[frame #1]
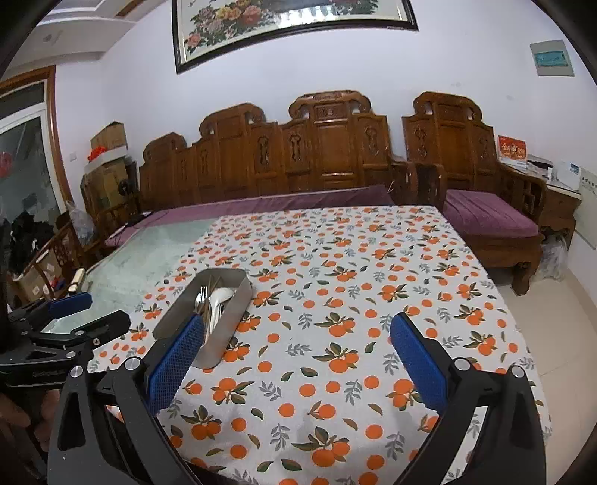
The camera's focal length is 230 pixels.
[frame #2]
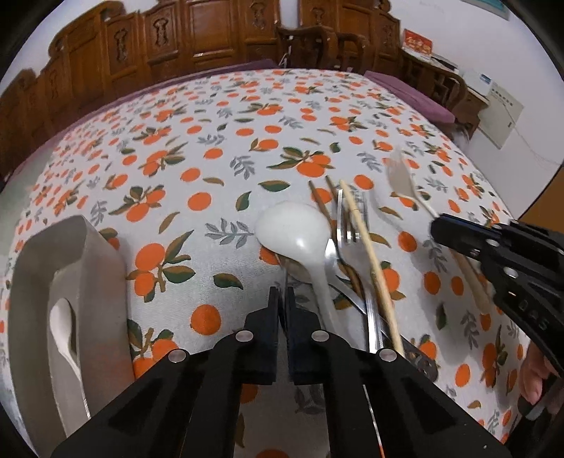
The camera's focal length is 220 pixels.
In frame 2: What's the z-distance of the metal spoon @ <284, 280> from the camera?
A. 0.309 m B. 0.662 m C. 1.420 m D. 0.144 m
D.
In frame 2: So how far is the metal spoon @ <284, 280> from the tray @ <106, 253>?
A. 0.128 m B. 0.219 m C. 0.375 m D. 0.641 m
A.
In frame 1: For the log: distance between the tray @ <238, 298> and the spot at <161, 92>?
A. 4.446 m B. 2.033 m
B.
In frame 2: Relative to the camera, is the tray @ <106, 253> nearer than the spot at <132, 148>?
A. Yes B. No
A.
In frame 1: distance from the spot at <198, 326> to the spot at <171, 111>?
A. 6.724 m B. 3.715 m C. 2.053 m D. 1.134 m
C.
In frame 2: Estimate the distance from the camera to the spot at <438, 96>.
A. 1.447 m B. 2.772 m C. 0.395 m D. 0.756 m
D.
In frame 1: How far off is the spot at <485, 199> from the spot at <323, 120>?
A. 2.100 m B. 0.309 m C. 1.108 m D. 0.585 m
C.
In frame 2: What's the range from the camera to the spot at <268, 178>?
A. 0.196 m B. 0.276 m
A.
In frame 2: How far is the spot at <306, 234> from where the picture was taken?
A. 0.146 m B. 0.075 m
A.
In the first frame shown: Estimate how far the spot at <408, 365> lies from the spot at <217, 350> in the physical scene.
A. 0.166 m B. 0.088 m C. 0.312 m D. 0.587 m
C.
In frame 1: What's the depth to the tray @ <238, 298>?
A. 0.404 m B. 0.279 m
A.
